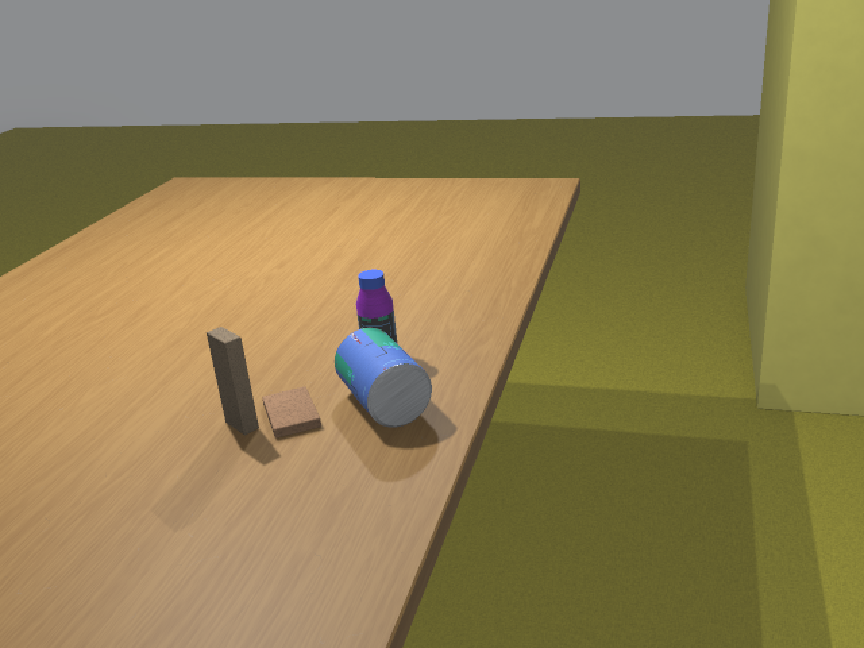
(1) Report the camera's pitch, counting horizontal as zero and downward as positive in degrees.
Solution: ~26°
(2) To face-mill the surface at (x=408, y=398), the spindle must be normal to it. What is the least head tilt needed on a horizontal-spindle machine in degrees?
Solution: ~0°
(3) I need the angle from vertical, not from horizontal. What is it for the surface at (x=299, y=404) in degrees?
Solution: ~90°
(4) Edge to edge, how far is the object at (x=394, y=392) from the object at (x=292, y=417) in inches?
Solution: ~1.5 in
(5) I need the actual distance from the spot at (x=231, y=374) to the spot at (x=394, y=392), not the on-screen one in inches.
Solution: ~6.7 in
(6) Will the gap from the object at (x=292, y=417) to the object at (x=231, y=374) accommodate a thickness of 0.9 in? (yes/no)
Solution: no
